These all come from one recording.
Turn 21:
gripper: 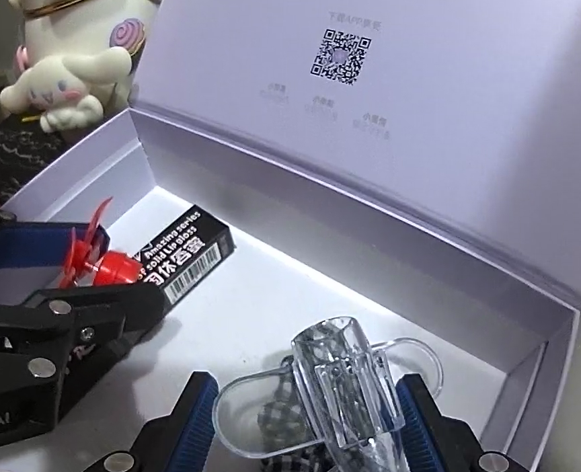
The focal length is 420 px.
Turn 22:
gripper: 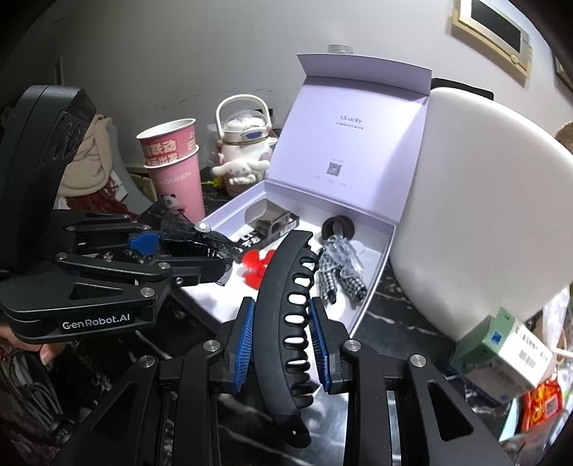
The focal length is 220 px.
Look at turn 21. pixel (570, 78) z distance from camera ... 101 mm.
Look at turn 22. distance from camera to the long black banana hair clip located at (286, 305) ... 113 mm.
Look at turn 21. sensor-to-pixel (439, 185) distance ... 128 mm.
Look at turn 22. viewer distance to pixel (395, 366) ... 67 mm.
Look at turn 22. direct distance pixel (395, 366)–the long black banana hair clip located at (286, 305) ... 64 mm.
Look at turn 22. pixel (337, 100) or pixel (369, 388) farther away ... Pixel (337, 100).
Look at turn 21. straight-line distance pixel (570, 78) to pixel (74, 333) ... 169 mm.
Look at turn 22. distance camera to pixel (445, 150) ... 186 mm.
